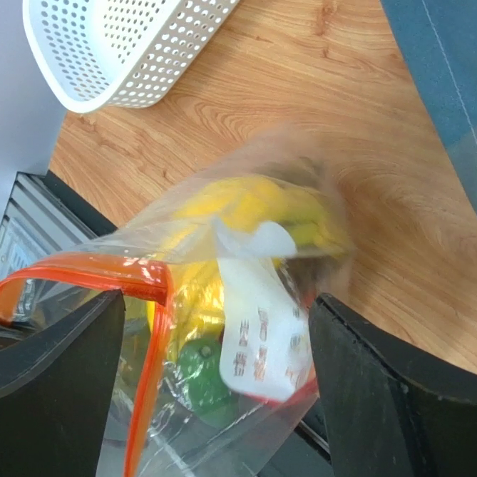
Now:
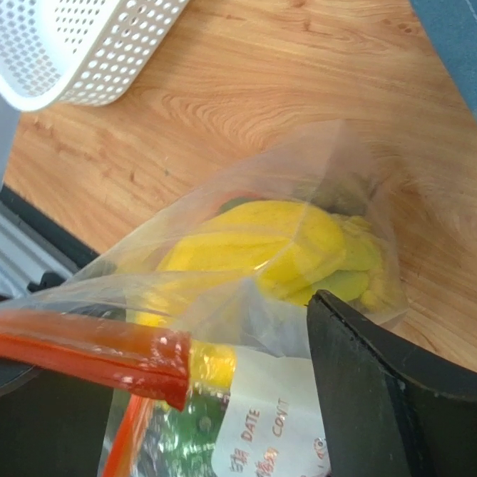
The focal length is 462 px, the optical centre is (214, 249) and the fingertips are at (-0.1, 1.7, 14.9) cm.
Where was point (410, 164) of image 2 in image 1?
[404, 182]
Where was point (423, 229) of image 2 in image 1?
[410, 238]
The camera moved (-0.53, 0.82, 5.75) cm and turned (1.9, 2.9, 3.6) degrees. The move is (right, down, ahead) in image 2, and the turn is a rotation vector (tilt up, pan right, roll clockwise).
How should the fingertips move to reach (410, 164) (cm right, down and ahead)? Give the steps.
In image 1: (404, 182)
Lens distortion: small
Without the rotation = (404, 182) rotated by (-1.9, -2.9, -3.6) degrees = (372, 188)
Disparity in x = 372 - 410 = -38 px
Pixels from centre = 372 - 214 = 158 px
Depth = (focal length * move right - pixels from centre * move ahead) / disparity = (462 * (-0.53) - 158 * 5.75) / (-38) = (-244.86 - 908.5) / (-38) = -1153.36 / (-38) = 30.4 cm
Right of the camera = (x - centre x) * depth / focal length = (410 - 214) * 30.4 / 462 = 12.9 cm
Down from the camera = (y - centre y) * depth / focal length = (164 - 249) * 30.4 / 462 = -5.6 cm
From the fingertips = (right, down, depth) - fingertips = (12.9, -5.6, 30.4) - (-0.1, 1.7, 14.9) = (13.0, -7.3, 15.5) cm
Between the fingers? no
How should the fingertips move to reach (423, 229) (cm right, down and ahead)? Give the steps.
In image 1: (410, 238)
Lens distortion: small
Without the rotation = (410, 238) rotated by (-1.9, -2.9, -3.6) degrees = (382, 242)
Disparity in x = 382 - 423 = -41 px
Pixels from centre = 382 - 214 = 168 px
Depth = (focal length * move right - pixels from centre * move ahead) / disparity = (462 * (-0.53) - 168 * 5.75) / (-41) = (-244.86 - 966) / (-41) = -1210.86 / (-41) = 29.5 cm
Right of the camera = (x - centre x) * depth / focal length = (423 - 214) * 29.5 / 462 = 13.3 cm
Down from the camera = (y - centre y) * depth / focal length = (229 - 249) * 29.5 / 462 = -1.3 cm
From the fingertips = (right, down, depth) - fingertips = (13.3, -1.3, 29.5) - (-0.1, 1.7, 14.9) = (13.4, -3.0, 14.6) cm
Between the fingers? no
